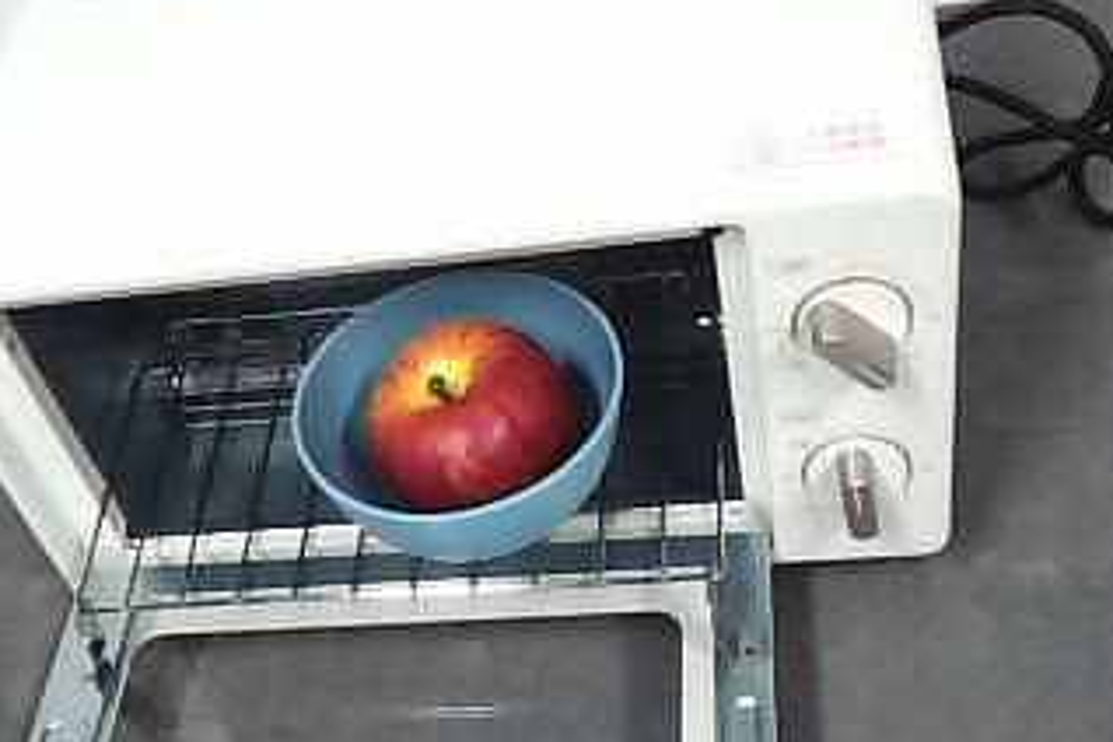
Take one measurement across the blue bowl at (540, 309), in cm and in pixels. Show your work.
True size: about 10.5 cm
Edges: (368, 309), (571, 512)
Apparent size = sqrt((571 - 368)^2 + (512 - 309)^2) = 287 px
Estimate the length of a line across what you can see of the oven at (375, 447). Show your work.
True size: about 35.5 cm
Edges: (7, 499), (953, 367)
Apparent size = sqrt((953 - 7)^2 + (499 - 367)^2) = 955 px
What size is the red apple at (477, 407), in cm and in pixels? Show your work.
True size: about 6.8 cm
Edges: (391, 476), (544, 354)
Apparent size = sqrt((544 - 391)^2 + (476 - 354)^2) = 196 px
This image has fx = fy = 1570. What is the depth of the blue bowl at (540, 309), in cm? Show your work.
Distance = focal length * true size / apparent size = 1570 * 10.5 / 287 = 57.4 cm
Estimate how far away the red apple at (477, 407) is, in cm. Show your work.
Distance = focal length * true size / apparent size = 1570 * 6.8 / 196 = 54.5 cm
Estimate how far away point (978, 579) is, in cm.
62.1
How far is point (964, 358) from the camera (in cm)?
69.2
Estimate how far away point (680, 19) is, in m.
0.55
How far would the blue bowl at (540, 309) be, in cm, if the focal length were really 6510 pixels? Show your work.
Distance = focal length * true size / apparent size = 6510 * 10.5 / 287 = 238.2 cm
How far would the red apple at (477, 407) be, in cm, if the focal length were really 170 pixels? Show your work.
Distance = focal length * true size / apparent size = 170 * 6.8 / 196 = 5.9 cm
